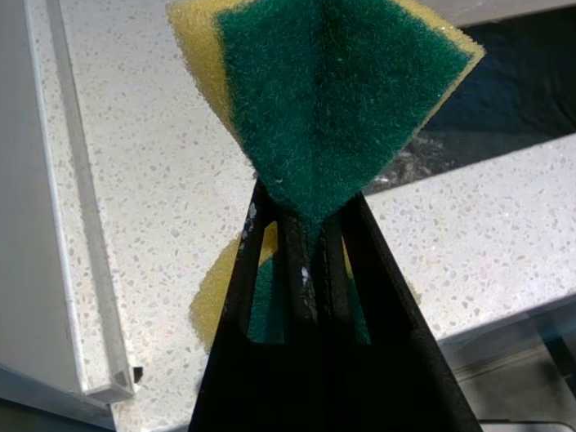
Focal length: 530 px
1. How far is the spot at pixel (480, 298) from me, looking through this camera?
12.8 inches.
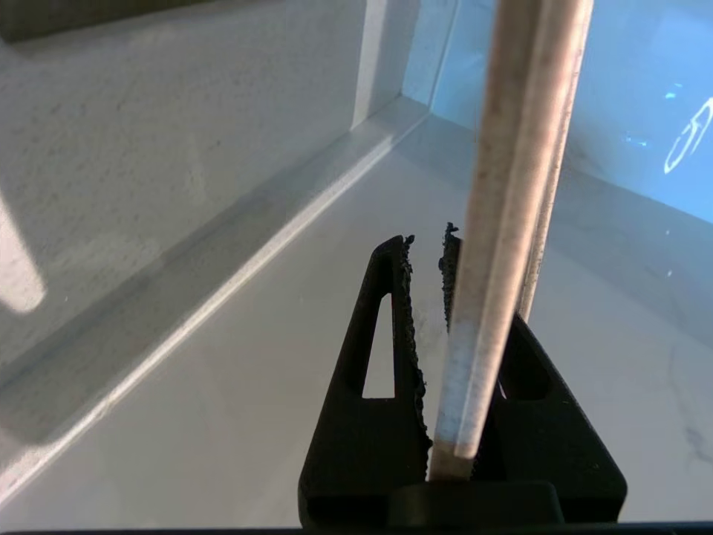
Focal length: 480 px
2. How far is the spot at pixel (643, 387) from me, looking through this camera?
14.5 inches.
